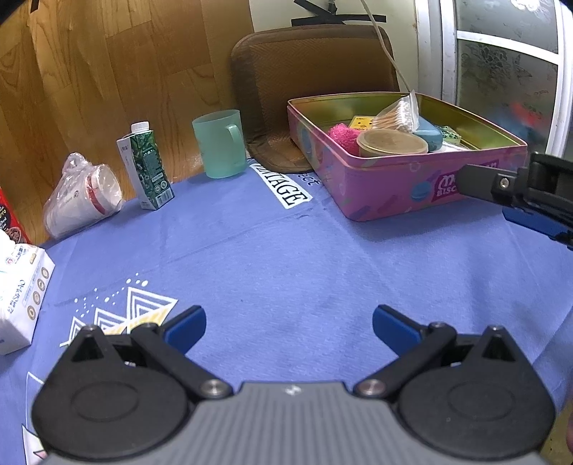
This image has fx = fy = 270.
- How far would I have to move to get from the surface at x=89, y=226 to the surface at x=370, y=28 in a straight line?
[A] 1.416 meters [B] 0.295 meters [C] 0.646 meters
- C
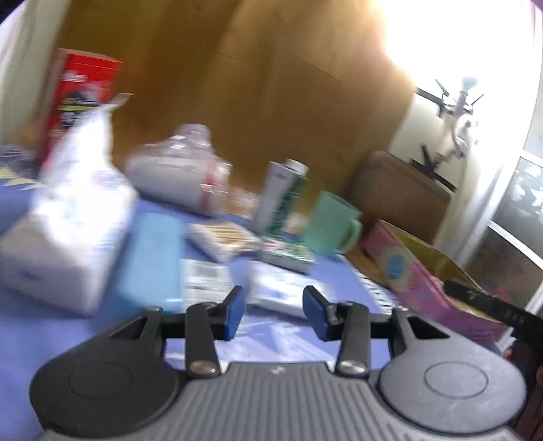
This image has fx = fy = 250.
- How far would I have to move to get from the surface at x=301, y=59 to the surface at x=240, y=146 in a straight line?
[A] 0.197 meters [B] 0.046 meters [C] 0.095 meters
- A
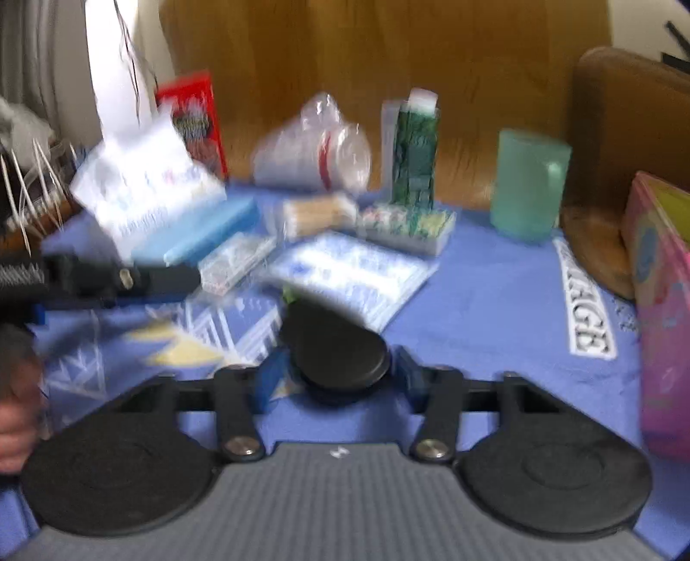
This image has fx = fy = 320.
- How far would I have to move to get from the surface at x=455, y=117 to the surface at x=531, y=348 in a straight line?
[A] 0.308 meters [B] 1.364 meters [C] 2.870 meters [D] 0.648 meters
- A
